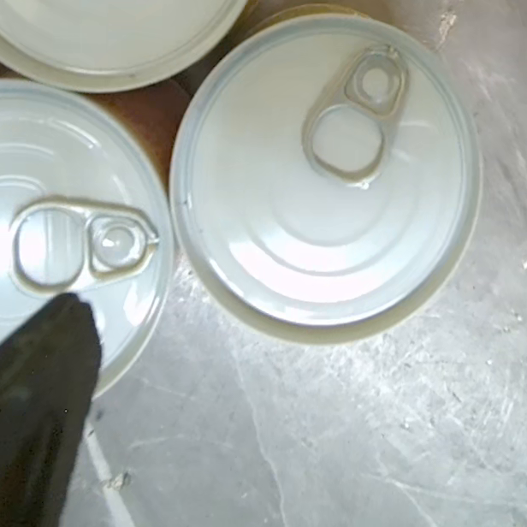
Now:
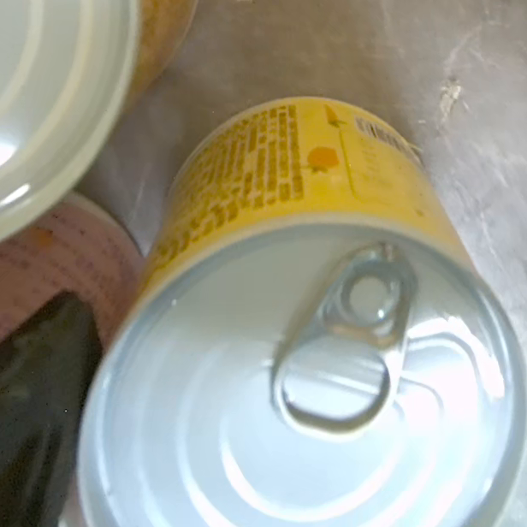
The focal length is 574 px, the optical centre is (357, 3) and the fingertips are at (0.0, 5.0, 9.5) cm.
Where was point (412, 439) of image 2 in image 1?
[395, 199]
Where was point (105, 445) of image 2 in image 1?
[190, 164]
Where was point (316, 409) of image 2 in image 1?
[333, 163]
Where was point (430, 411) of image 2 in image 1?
[410, 180]
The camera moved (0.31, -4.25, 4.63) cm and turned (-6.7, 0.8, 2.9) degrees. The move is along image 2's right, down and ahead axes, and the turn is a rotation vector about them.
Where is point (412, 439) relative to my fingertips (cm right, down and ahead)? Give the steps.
In image 1: (395, 199)
Lens distortion: small
Corrected for the turn = (395, 199) rotated by (6.7, -0.8, -2.9) degrees = (394, 125)
Shift in y = 125 - 439 = -314 px
Pixels from centre = 125 - 3 = 122 px
Depth = (focal length * move down - pixels from centre * move ahead) / shift = (574 * (-4.25) - 122 * 4.63) / (-314) = (-2439.5 - 564.86) / (-314) = -3004.36 / (-314) = 9.6 cm
Right of the camera ≈ 0.9 cm
Down from the camera ≈ 6.8 cm
From the fingertips = (right, down, depth) - fingertips = (0.9, 6.8, 9.6) - (0.0, 5.0, 9.5) = (0.9, 1.8, 0.1) cm
Would the fingertips close on that exact spot? maybe
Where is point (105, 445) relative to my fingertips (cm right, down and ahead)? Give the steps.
In image 1: (190, 164)
Lens distortion: small
Corrected for the turn = (190, 164) rotated by (6.7, -0.8, -2.9) degrees = (192, 102)
Shift in y = 102 - 445 = -343 px
Pixels from centre = 102 - 3 = 99 px
Depth = (focal length * move down - pixels from centre * move ahead) / shift = (574 * (-4.25) - 99 * 4.63) / (-343) = (-2439.5 - 458.37) / (-343) = -2897.87 / (-343) = 8.4 cm
Right of the camera ≈ -3.7 cm
Down from the camera ≈ 6.1 cm
From the fingertips = (right, down, depth) - fingertips = (-3.7, 6.1, 8.4) - (0.0, 5.0, 9.5) = (-3.7, 1.1, -1.1) cm
Would the fingertips close on that exact spot? maybe
